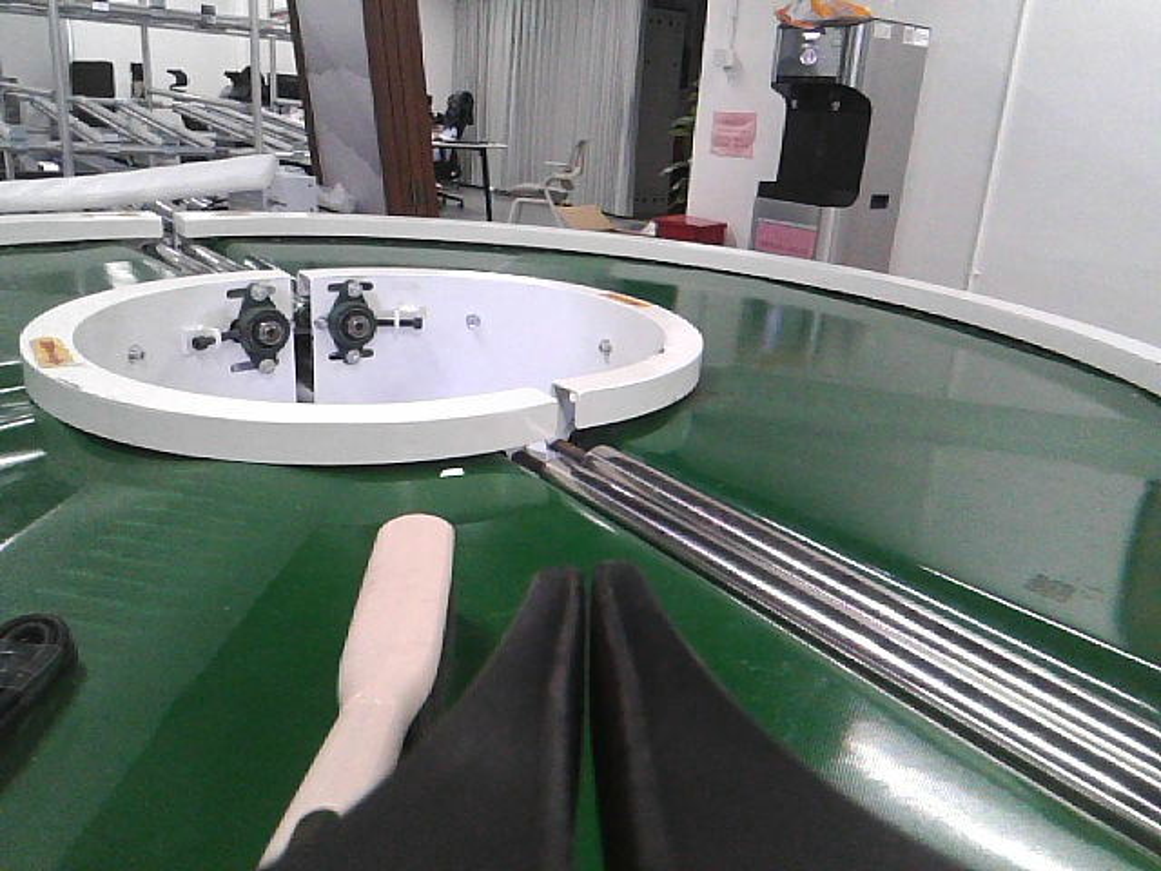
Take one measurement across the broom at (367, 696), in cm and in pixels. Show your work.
Physical size ≈ 3.0 cm
Edges: (338, 686), (417, 714)
Apparent size = √((417 − 338)² + (714 − 686)²) = 84 px
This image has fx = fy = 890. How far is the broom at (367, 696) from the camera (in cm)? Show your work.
Depth = focal length × physical size ÷ apparent size = 890 × 3.0 ÷ 84 = 31.8 cm
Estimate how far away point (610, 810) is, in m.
0.097
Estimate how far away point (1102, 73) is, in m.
2.893
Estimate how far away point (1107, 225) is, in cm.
294.8
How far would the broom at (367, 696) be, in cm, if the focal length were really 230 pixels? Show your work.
Depth = focal length × physical size ÷ apparent size = 230 × 3.0 ÷ 84 = 8.2 cm
